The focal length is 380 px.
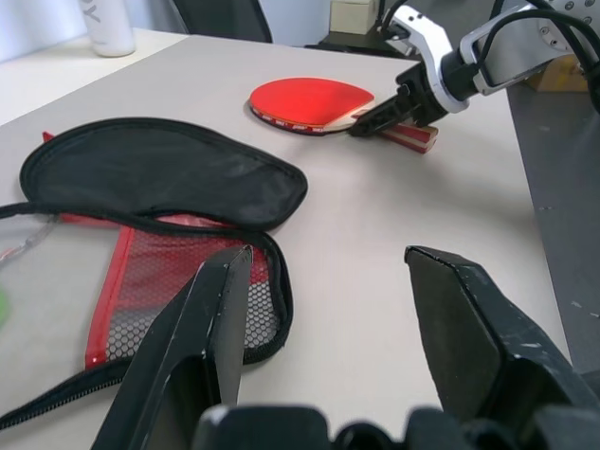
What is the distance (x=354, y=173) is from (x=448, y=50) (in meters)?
0.149

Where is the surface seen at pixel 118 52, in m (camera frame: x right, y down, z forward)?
(-0.341, -0.324, 0.693)

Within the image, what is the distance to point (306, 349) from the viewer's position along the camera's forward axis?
224 mm

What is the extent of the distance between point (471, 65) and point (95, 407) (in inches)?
14.82

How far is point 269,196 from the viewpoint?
330mm

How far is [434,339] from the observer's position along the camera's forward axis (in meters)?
0.085

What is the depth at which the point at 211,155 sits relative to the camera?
1.258 feet

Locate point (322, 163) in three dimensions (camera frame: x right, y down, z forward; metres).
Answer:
(0.024, -0.064, 0.390)

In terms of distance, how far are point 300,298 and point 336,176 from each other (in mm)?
157

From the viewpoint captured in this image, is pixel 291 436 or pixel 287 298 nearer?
pixel 291 436

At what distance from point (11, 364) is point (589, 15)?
17.23 inches

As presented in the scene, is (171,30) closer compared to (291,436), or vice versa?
(291,436)

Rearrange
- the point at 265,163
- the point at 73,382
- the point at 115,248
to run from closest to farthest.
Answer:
the point at 73,382 < the point at 115,248 < the point at 265,163

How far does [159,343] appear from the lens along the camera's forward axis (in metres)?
0.064

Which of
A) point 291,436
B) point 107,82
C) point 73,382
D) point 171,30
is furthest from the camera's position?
point 171,30

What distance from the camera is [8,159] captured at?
384 mm

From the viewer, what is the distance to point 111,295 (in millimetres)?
242

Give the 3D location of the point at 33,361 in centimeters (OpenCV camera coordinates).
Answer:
(-15.5, 8.0, 21.5)

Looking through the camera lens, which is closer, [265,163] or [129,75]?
[265,163]

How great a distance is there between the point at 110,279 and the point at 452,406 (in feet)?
0.778

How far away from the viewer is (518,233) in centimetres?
30.9

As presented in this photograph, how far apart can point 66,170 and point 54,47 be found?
512mm

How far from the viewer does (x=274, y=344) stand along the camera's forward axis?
218 mm
